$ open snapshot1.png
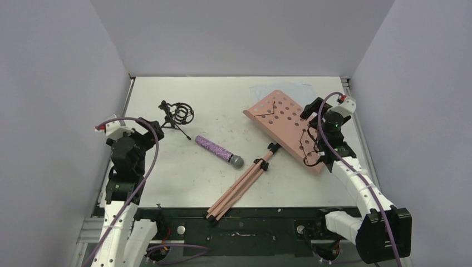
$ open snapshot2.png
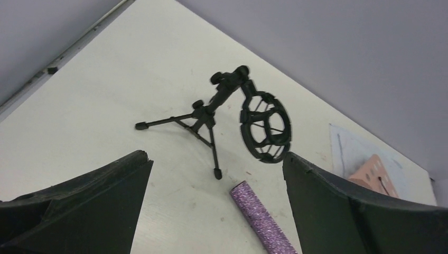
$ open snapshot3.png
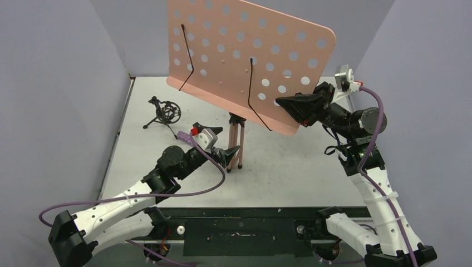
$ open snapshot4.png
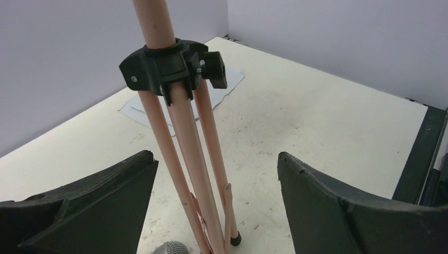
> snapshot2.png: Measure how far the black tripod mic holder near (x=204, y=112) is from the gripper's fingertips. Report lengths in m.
0.233 m
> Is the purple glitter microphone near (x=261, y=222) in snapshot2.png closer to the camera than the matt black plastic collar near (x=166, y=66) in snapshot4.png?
no
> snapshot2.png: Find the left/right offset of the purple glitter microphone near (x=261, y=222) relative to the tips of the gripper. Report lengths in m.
right by 0.072 m
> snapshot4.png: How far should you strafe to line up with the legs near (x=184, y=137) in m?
left by 0.023 m
